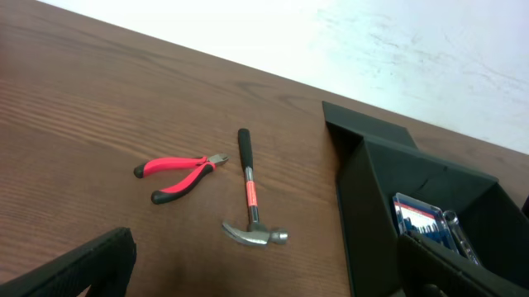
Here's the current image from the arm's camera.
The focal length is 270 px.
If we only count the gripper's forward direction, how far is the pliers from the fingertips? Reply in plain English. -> Around 0.205 m to go.
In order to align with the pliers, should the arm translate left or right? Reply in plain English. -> Going by the photo, left.
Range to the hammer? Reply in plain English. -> Depth: 0.265 m.
